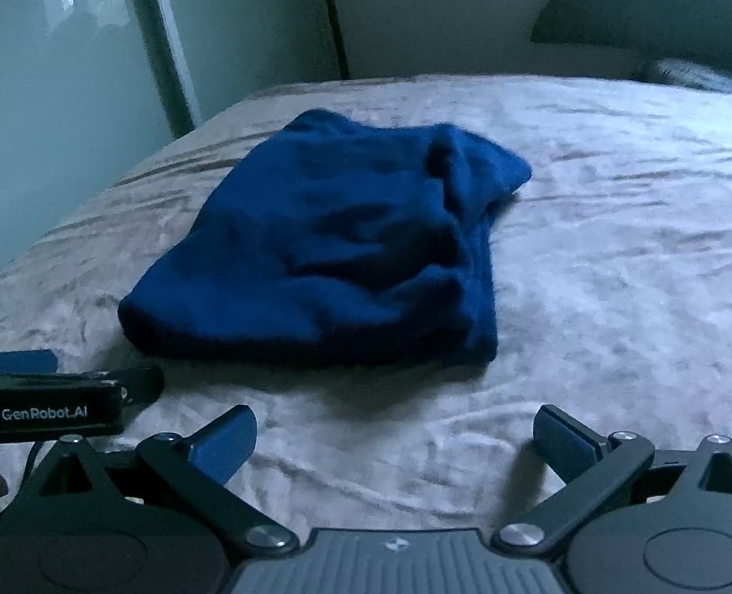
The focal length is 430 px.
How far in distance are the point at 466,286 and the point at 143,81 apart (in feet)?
3.514

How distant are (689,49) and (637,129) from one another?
115.0 centimetres

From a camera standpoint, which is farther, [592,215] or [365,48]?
[365,48]

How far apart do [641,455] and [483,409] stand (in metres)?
0.083

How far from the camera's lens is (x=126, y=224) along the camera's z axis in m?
0.401

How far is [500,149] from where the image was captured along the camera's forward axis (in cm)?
28.6

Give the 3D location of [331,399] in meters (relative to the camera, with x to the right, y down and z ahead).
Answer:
(-0.014, 0.042, 0.173)

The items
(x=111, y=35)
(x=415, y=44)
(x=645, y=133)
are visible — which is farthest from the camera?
(x=415, y=44)

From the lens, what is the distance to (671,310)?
174 mm

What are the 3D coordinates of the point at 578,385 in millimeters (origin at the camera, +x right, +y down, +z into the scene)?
(84, 35, 153)

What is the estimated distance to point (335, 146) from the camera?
30.3 centimetres

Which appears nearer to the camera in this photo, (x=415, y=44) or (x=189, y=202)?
(x=189, y=202)

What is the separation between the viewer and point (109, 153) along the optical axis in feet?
2.771

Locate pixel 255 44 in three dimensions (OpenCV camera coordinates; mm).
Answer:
(-361, -795, 1161)

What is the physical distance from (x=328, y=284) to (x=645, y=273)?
0.170 m

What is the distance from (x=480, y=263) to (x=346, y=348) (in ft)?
0.269

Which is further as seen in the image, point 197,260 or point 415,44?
point 415,44

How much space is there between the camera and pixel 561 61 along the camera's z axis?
47.89 inches

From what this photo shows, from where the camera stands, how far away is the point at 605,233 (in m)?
0.235

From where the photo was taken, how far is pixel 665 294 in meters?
0.183

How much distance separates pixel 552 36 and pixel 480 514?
1.546 meters

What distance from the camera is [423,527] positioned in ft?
0.403

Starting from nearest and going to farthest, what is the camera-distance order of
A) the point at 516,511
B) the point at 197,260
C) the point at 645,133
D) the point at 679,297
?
the point at 516,511, the point at 679,297, the point at 197,260, the point at 645,133
